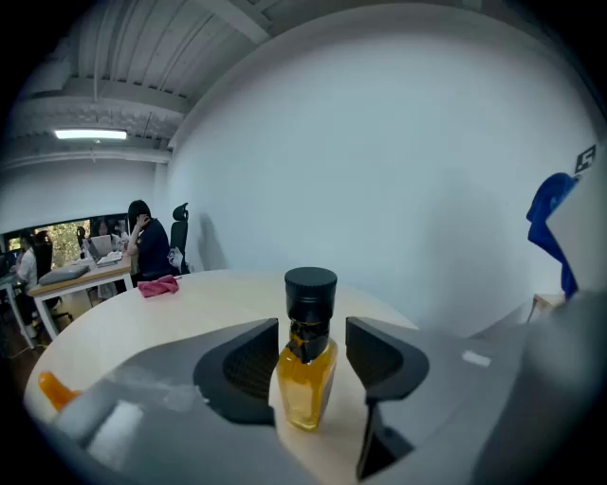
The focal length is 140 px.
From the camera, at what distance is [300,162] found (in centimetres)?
69.8

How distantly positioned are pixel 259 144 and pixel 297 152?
1.069 ft

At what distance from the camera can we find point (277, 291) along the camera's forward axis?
483mm

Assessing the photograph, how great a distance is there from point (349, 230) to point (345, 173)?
263 mm

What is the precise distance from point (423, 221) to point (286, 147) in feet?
2.56

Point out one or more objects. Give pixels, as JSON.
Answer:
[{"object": "bottle", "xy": [305, 379]}]

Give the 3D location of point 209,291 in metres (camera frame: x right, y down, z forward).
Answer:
(-0.348, 0.171, 0.443)

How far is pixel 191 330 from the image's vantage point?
0.25 meters

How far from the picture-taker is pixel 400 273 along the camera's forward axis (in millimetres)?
555

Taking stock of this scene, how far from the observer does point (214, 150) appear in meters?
1.06

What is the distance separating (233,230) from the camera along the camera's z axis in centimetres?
103.4

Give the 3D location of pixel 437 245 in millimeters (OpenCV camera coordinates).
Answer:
(541, 9, 466)

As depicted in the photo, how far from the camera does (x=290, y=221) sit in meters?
0.78

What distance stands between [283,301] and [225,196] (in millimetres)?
1022

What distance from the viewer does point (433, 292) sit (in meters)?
0.49

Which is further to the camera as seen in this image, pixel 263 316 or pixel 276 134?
pixel 276 134

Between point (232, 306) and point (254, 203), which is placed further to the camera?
point (254, 203)

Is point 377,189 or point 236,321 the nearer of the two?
point 236,321
